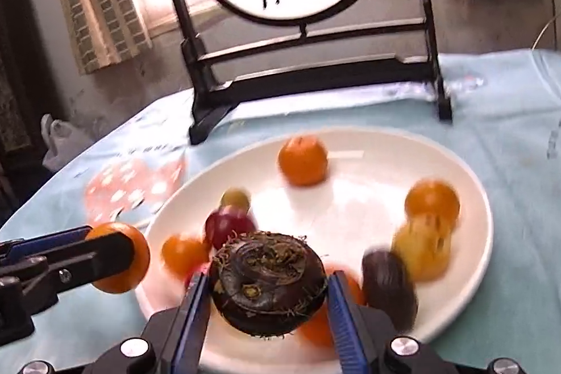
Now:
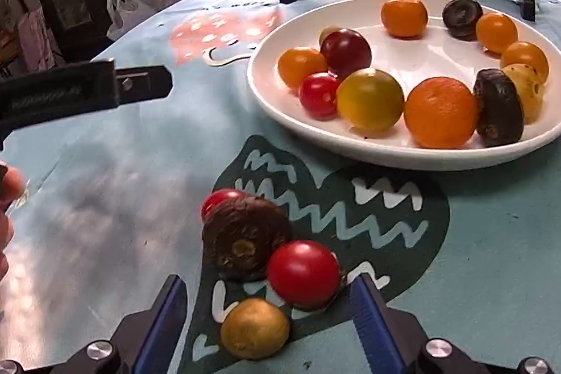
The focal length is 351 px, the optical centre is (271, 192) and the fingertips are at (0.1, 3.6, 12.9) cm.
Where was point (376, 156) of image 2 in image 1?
out of view
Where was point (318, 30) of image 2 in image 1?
[216, 192]
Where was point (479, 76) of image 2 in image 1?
[363, 262]
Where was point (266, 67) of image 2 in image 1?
[157, 250]
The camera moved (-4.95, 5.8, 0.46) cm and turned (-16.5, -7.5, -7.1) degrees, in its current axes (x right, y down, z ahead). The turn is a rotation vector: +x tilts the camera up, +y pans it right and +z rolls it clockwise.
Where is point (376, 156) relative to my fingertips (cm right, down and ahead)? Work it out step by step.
Match in image 1: out of view, so can't triangulate
Depth by eye ≈ 16.6 cm
Right of the camera ≈ 5.2 cm
Down from the camera ≈ -1.8 cm
From the fingertips = (right, down, depth) - fingertips = (5.2, -1.8, 16.6) - (0.1, 3.6, 12.9) = (5.1, -5.4, 3.7) cm
Between the fingers? no
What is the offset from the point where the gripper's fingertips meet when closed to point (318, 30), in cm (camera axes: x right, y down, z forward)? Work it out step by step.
Match in image 1: (216, 192)
Lens distortion: too large to triangulate
Depth by eye ≈ 31.0 cm
Right of the camera ≈ 4.5 cm
Down from the camera ≈ -15.6 cm
From the fingertips = (right, down, depth) - fingertips = (4.5, -15.6, 31.0) - (0.1, 3.6, 12.9) = (4.4, -19.2, 18.1) cm
Between the fingers? no
